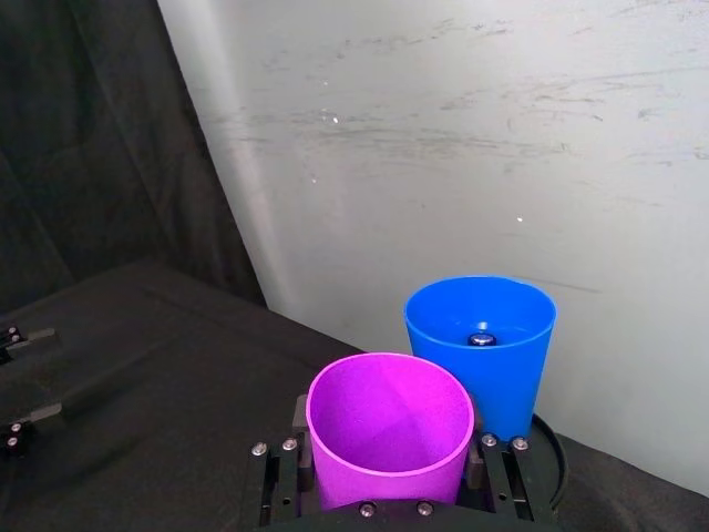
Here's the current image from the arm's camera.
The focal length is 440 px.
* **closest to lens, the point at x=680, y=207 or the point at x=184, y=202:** The point at x=680, y=207.
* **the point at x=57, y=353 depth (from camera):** 55.4 cm.
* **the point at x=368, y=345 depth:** 95.5 cm.
